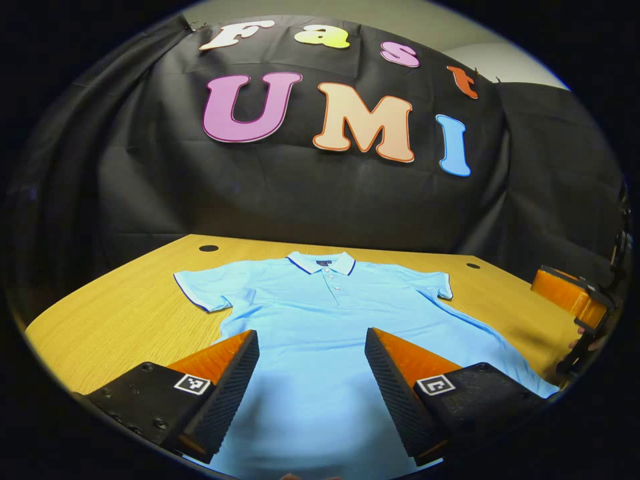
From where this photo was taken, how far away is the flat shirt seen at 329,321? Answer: Roughly 26.3 centimeters
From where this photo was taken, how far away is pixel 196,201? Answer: Roughly 58.2 centimeters
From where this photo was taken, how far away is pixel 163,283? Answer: Roughly 29.2 centimeters
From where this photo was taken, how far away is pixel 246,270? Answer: Roughly 40.7 centimeters
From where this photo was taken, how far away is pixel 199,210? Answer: Roughly 59.4 centimeters
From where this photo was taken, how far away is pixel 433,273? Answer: Roughly 45.3 centimeters
